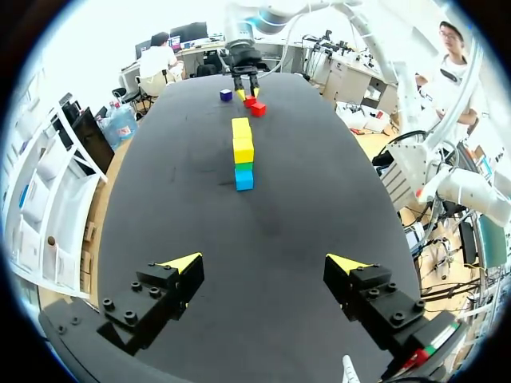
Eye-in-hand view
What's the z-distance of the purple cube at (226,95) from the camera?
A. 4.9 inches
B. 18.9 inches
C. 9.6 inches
B
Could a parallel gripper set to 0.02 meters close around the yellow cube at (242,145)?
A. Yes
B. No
B
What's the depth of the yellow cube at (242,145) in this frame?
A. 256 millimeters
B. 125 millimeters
A
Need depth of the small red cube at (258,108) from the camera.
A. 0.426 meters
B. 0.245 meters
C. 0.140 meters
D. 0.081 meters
A
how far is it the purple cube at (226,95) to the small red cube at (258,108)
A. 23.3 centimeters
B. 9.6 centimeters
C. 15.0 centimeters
C
